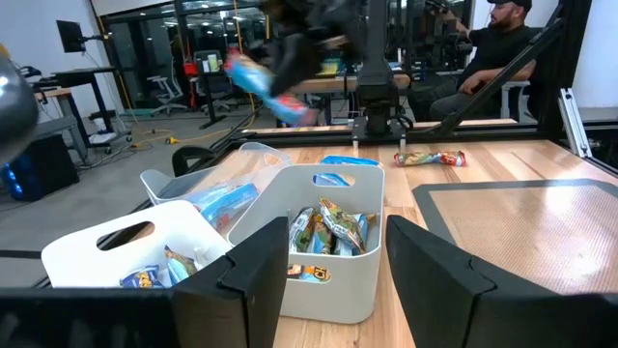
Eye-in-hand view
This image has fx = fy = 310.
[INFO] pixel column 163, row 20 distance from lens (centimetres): 398
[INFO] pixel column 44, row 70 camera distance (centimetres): 355
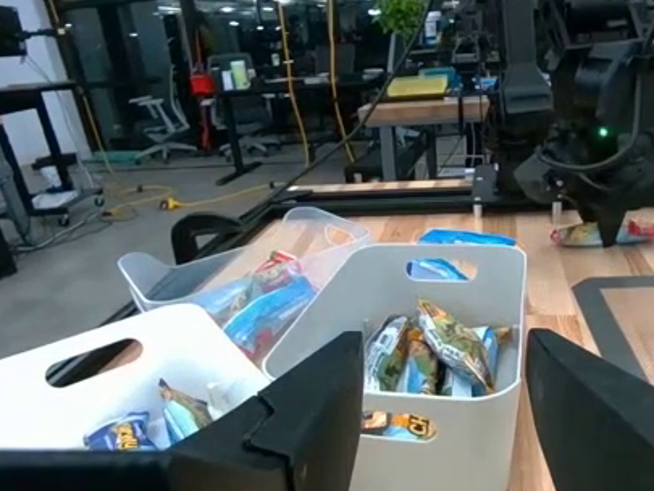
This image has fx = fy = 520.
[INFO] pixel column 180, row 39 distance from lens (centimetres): 437
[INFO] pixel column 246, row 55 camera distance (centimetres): 398
